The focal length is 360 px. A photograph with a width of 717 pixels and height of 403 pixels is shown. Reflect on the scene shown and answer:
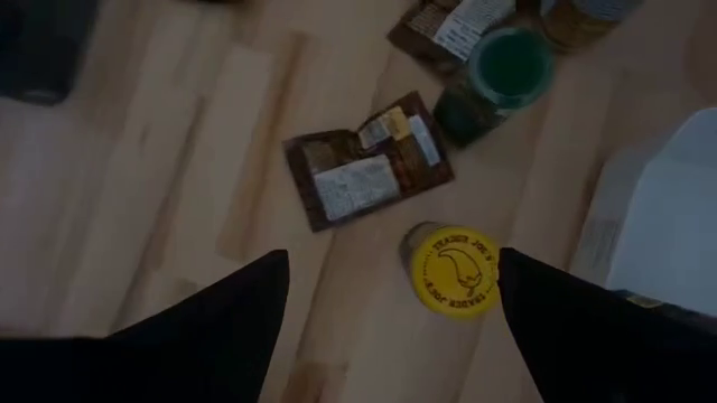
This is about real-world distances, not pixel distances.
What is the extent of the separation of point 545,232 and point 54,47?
42.7 cm

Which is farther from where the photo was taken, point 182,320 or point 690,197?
point 690,197

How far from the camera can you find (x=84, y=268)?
0.313 metres

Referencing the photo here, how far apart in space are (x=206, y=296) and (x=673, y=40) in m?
0.390

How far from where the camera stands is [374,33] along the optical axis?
30.4cm

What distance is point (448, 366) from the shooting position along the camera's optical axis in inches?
11.62

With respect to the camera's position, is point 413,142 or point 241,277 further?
point 413,142

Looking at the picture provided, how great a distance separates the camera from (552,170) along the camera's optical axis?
29.4 cm

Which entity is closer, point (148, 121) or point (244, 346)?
point (244, 346)

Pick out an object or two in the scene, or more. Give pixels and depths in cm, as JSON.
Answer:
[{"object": "green-lid jar", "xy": [505, 73], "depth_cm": 19.1}, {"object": "brown packet", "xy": [368, 168], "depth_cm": 28.6}]

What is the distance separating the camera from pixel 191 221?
0.309 m

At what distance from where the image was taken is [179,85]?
0.313 m

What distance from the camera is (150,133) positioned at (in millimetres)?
313

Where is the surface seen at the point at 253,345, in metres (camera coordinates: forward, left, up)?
(0.080, 0.024, -0.031)

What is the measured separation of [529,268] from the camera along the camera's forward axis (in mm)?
90

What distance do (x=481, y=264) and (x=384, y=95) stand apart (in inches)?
6.84

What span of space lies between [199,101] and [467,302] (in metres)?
0.270

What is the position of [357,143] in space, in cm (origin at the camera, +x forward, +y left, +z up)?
(29.2, 0.3, 4.9)
